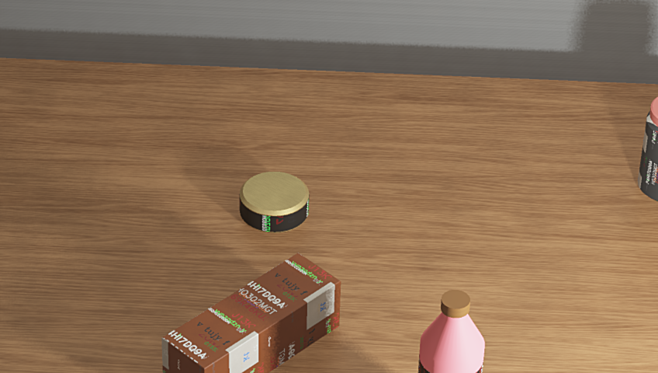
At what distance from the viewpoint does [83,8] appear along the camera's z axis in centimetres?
297.7

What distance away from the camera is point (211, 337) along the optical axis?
235.6cm

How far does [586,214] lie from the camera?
265.1 cm

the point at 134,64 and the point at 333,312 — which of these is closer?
the point at 333,312

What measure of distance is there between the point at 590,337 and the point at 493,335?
0.112m

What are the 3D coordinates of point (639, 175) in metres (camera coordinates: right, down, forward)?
(0.389, -0.014, 2.679)

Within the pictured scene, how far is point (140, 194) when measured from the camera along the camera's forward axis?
8.730 feet

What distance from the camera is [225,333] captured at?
92.97 inches

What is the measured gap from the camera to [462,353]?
2.227m

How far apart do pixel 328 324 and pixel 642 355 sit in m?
0.362

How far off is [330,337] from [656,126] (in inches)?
19.39

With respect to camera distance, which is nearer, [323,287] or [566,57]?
[323,287]

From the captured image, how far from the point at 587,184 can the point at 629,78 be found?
36.5 centimetres

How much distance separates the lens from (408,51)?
3.001m

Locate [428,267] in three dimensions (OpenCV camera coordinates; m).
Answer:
(0.119, 0.097, 2.564)

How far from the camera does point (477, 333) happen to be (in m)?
2.243

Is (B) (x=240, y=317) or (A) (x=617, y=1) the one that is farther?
(A) (x=617, y=1)
